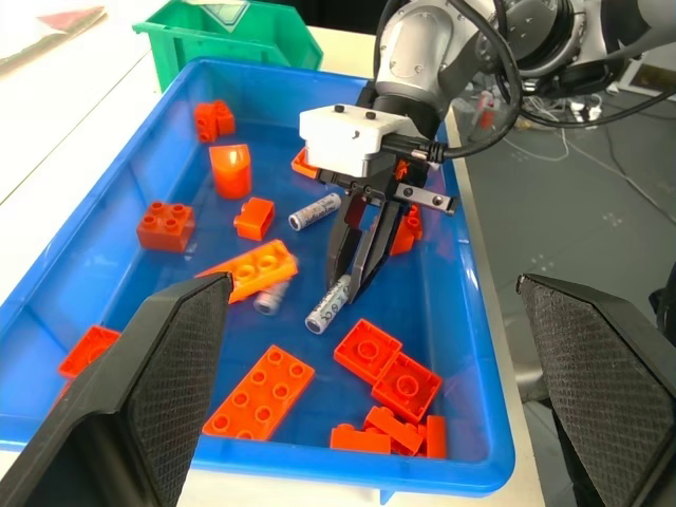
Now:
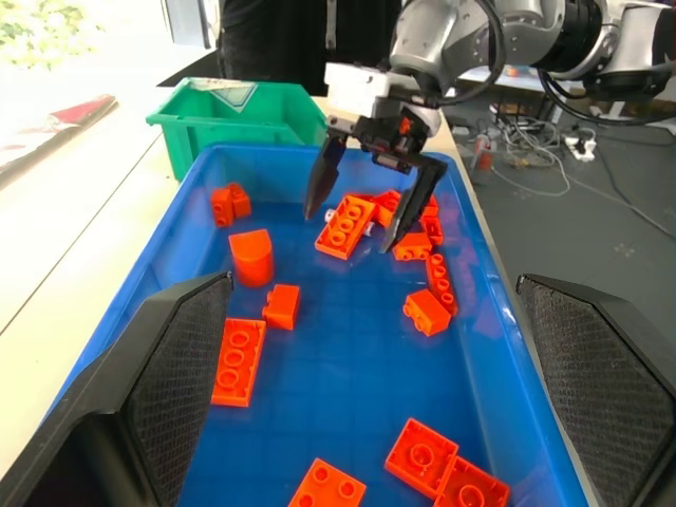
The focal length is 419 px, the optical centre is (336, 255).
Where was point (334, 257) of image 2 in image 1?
[310, 178]
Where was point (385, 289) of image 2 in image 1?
hidden
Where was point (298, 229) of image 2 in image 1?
[278, 149]
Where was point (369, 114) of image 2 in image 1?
moved
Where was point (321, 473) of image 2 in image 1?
[275, 356]
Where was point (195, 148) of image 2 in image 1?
[182, 59]
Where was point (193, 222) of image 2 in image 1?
[175, 131]
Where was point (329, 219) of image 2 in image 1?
hidden
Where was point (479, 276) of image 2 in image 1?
hidden
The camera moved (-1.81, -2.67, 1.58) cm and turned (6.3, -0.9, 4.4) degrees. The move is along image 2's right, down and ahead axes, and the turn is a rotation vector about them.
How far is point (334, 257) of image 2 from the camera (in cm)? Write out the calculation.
In image 1: (310, 178)
Lens distortion: small
With the camera's turn undone = (310, 178) rotated by (-6.3, 0.9, -4.4) degrees = (313, 227)
Disparity in y = 227 - 257 = -30 px
Pixels from centre = 227 - 255 = -28 px
Depth = (focal length · move down - pixels from centre · move ahead) / disparity = (419 · (-2.67) - (-28) · 1.58) / (-30) = (-1118.73 - (-44.24)) / (-30) = -1074.49 / (-30) = 35.8 cm
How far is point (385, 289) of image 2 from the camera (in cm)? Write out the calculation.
In image 1: hidden, so can't triangulate
Depth ≈ 32.8 cm
